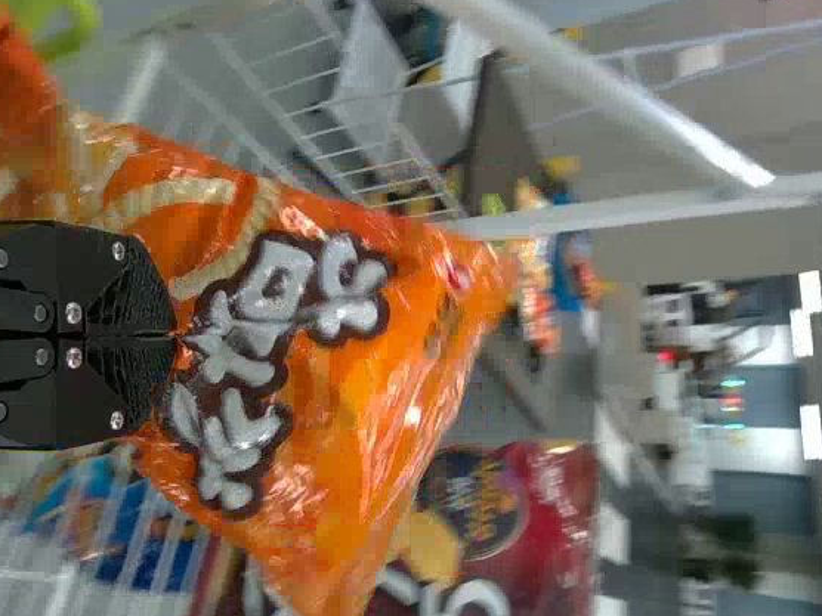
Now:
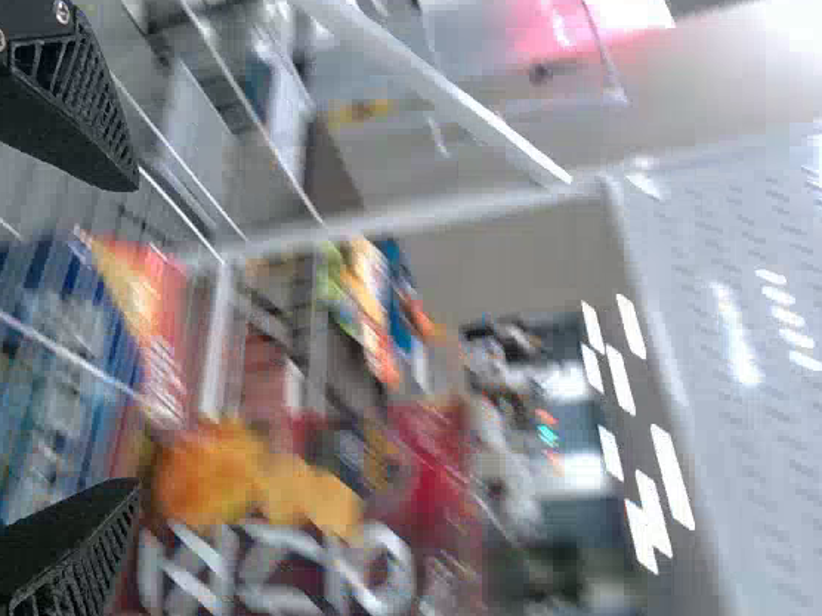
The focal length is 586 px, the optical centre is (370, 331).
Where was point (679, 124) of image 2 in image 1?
out of view
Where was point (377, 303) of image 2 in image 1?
[542, 259]
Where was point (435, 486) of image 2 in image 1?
[547, 536]
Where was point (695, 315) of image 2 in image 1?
out of view
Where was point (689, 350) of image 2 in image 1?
out of view
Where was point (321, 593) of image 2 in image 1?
out of view
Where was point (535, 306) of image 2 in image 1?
[733, 264]
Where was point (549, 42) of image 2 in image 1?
out of view
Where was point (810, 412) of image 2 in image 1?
out of view
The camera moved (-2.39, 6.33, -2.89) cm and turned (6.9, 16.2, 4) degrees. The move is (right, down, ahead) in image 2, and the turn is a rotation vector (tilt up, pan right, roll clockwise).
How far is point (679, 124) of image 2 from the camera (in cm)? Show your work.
In image 1: out of view, so can't triangulate
Depth ≈ 187.2 cm
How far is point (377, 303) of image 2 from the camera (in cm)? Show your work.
In image 1: (542, 259)
Lens distortion: small
Without the rotation = (542, 259) rotated by (-6.9, -16.2, -4) degrees = (368, 326)
Disparity in y = 326 − 303 = 23 px
Pixels from centre = 326 − 331 = -5 px
Depth = (focal length × move down − pixels from centre × move ahead) ÷ disparity = (586 × 6.33 − (-5) × (-2.89)) ÷ 23 = (3709.38 − 14.45) ÷ 23 = 3694.93 ÷ 23 = 160.6 cm
